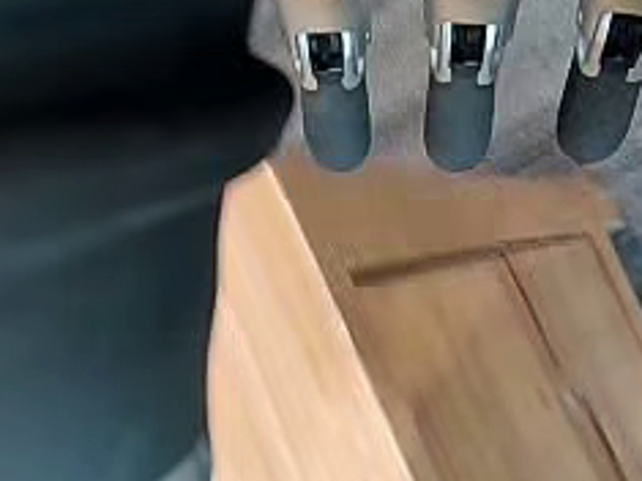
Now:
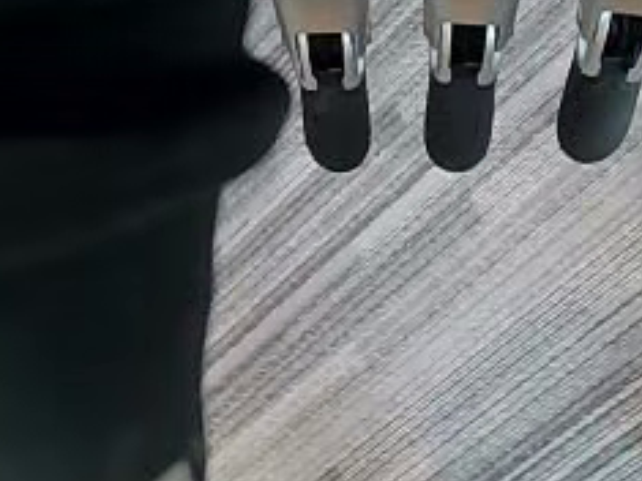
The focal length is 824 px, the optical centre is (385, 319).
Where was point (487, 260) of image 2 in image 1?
out of view
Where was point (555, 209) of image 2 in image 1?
out of view
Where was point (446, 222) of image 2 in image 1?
out of view
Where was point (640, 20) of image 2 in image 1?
on the gripper
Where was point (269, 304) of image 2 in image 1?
out of view
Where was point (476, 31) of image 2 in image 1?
on the gripper
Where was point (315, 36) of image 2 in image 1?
on the gripper
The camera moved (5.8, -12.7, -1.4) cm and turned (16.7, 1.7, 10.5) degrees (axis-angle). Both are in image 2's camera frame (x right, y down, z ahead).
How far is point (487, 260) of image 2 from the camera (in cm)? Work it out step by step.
In image 1: out of view, so can't triangulate
Estimated depth ~ 66.0 cm
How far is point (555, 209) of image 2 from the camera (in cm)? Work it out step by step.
In image 1: out of view, so can't triangulate
Estimated depth ~ 63.7 cm
